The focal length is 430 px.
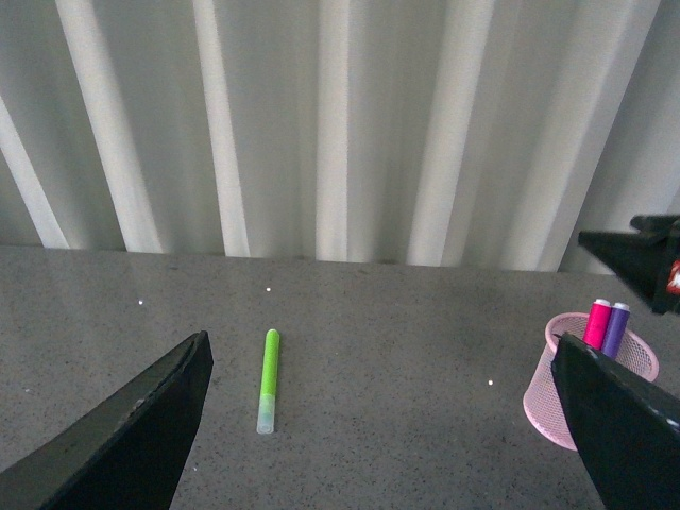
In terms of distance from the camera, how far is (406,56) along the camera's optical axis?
0.537m

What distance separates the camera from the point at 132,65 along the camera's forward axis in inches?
20.96

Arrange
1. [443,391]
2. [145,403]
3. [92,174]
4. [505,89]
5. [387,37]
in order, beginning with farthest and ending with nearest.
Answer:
[92,174]
[505,89]
[387,37]
[443,391]
[145,403]

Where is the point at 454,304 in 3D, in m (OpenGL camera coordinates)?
(0.158, -0.060, -0.587)

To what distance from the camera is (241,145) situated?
0.567 metres

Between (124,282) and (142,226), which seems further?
(142,226)

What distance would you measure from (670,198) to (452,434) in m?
0.468

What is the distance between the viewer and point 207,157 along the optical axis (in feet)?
2.011

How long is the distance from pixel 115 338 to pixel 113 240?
0.890ft

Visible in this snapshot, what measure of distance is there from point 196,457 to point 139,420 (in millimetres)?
354

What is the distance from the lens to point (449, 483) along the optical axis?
364mm

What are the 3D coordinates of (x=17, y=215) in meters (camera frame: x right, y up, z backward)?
(-0.516, 0.074, -0.672)

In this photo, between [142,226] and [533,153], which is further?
[142,226]

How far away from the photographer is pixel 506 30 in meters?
0.493

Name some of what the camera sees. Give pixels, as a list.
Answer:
- cup (542,390)

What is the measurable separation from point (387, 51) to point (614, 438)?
530 mm

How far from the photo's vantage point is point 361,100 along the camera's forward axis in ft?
1.762

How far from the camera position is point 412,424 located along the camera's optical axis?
41.6 cm
